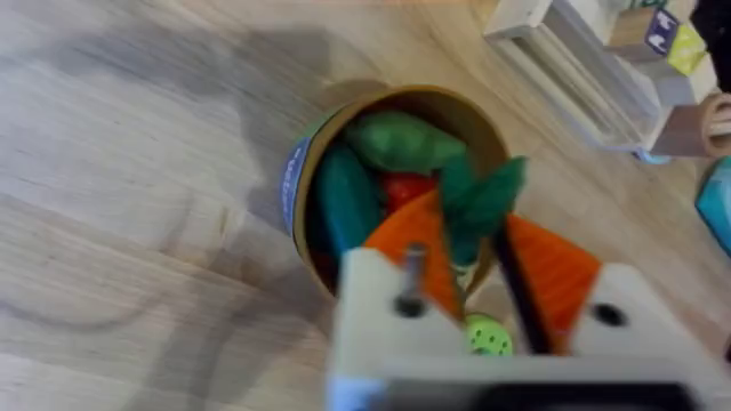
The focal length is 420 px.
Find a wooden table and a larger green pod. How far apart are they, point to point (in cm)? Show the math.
Wooden table: at (127, 194), depth ~ 25.9 cm
Larger green pod: at (402, 140), depth ~ 23.8 cm
Offset in the image plane ~ 17.2 cm
Depth offset = 25.9 - 23.8 = 2.1 cm
Distance = sqrt(offset in the image plane**2 + depth offset**2) = sqrt(17.2**2 + 2.1**2) = 17.3 cm
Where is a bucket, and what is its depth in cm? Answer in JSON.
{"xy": [299, 188], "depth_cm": 20.5}
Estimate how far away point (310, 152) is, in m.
0.209
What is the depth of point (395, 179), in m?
0.268
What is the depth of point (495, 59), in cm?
34.9
